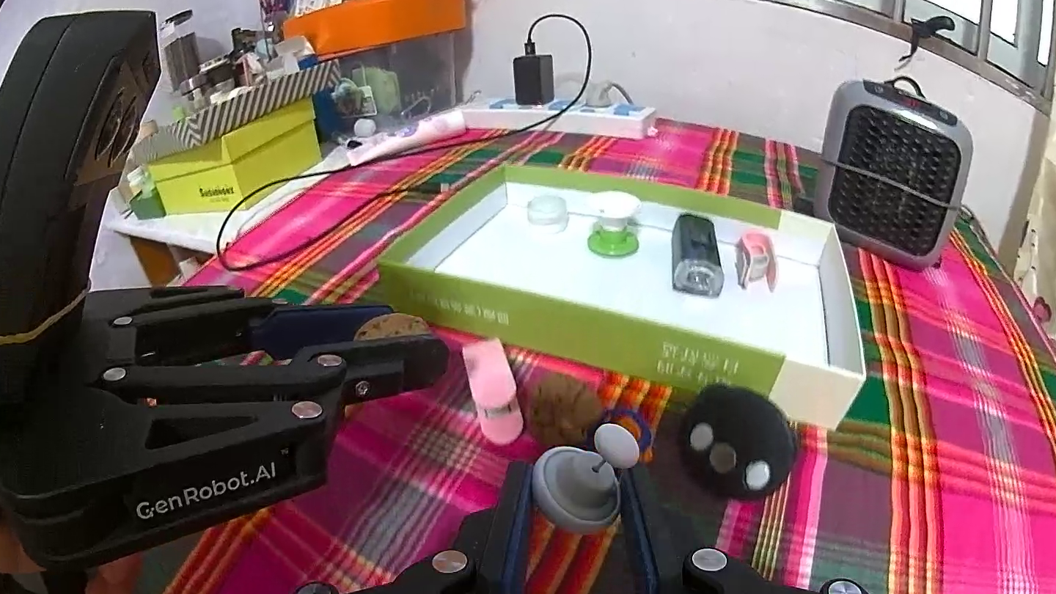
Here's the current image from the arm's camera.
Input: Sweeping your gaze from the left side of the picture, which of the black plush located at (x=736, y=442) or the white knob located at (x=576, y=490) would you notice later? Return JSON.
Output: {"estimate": "the black plush"}
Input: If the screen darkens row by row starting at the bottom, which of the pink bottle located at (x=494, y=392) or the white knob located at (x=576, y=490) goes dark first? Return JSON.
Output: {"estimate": "the white knob"}
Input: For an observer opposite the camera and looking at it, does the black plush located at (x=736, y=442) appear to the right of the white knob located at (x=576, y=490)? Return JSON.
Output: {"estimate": "no"}
